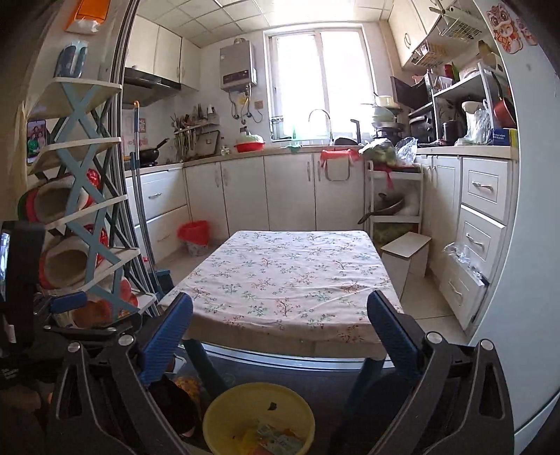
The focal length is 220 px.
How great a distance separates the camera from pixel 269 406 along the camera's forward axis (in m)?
0.406

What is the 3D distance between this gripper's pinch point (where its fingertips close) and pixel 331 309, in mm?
271

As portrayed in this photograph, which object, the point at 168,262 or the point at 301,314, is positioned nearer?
the point at 301,314

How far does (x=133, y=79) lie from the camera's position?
3.323 ft

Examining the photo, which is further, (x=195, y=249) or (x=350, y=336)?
(x=195, y=249)

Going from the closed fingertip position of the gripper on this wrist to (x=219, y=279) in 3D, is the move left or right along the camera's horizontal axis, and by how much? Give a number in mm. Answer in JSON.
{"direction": "left", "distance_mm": 148}

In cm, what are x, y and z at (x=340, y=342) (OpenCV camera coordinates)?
(10.5, 19.0, 33.5)

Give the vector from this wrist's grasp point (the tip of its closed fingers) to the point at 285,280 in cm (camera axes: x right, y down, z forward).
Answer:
(1.0, 6.7, 35.6)

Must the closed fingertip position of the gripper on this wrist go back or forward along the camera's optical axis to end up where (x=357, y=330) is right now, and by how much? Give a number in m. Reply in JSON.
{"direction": "forward", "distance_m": 0.179}

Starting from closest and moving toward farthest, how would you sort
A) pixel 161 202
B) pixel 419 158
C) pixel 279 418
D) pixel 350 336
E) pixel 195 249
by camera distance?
pixel 350 336 → pixel 279 418 → pixel 419 158 → pixel 161 202 → pixel 195 249

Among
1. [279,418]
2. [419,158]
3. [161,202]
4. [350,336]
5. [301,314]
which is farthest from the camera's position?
[161,202]

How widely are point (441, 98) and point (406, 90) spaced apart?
1.354 feet

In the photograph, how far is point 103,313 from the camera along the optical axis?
424 mm

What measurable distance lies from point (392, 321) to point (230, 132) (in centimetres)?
225.7

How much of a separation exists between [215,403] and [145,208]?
1.378m

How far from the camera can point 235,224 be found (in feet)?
5.765

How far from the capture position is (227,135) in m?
1.996

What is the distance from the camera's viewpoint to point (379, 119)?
139.5 cm

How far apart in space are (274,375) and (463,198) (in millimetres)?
1051

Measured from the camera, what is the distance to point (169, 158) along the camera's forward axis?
206.6cm

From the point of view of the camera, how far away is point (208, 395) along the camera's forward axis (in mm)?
546

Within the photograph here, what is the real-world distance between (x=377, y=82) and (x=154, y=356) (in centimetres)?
230.3

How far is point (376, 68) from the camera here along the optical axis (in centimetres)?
146.1

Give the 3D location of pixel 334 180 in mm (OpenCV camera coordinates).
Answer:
(363, -362, 1377)

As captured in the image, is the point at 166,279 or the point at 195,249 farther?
the point at 195,249

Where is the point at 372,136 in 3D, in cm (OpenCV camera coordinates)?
(85.9, -91.4, 172.3)

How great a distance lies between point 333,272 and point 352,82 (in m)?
2.003
